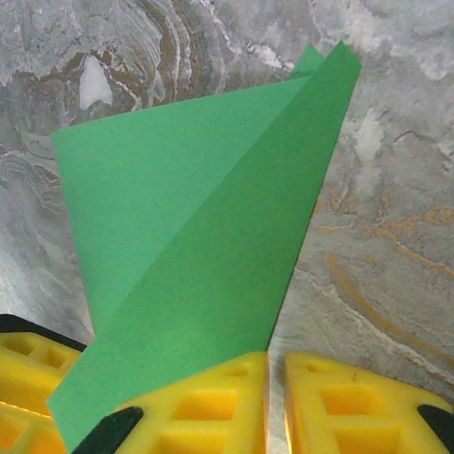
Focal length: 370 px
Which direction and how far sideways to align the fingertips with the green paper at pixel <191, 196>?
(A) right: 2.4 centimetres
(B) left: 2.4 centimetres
B

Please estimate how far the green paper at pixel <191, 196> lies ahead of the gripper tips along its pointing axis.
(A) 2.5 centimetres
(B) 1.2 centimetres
A

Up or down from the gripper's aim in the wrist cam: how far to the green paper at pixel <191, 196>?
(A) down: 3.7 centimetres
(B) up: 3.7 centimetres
B

